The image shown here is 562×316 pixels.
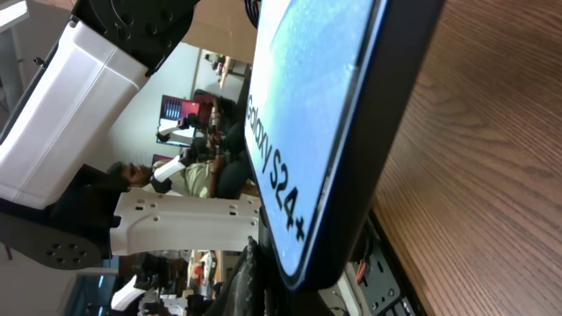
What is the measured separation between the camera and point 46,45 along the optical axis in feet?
10.741

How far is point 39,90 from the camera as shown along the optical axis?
0.690 feet

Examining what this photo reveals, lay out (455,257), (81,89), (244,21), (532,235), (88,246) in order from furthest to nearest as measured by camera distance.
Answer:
(244,21) → (455,257) → (88,246) → (532,235) → (81,89)

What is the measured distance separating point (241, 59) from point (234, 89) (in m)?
2.941

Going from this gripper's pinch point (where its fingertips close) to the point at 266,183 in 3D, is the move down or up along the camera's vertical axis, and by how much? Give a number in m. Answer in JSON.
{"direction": "up", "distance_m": 0.029}

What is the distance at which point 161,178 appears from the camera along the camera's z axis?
5.557 feet

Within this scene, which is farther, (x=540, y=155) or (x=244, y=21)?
(x=244, y=21)

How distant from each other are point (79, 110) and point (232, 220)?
0.199 meters

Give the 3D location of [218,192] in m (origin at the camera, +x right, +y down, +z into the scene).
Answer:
(-0.371, 0.221, 1.756)

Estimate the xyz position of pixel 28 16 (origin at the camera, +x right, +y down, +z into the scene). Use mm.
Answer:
(-2788, -1568, 3156)

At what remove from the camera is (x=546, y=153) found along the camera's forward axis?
0.259m

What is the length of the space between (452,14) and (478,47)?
0.076 meters

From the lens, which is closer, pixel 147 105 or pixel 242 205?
pixel 242 205

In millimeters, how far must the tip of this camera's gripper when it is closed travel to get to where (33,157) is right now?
249

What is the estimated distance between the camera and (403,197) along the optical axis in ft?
1.338

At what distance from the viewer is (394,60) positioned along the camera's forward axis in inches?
1.31

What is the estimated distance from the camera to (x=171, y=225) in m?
0.329

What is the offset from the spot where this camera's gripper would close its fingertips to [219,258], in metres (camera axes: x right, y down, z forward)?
(-0.341, 0.548, 1.535)

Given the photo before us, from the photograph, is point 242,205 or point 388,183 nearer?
point 242,205

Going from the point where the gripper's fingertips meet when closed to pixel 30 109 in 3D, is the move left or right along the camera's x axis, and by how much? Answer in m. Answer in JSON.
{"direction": "left", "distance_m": 0.189}

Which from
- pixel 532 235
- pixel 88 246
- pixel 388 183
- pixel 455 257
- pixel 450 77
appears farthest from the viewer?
pixel 388 183

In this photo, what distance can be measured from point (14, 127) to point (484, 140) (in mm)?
447

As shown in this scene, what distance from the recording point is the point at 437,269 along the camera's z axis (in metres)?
0.338

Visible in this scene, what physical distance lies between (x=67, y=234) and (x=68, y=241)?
11 mm

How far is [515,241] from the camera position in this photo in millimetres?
269

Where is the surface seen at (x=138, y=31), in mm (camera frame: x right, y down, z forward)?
(-90, -80, 181)

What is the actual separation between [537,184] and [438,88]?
174 millimetres
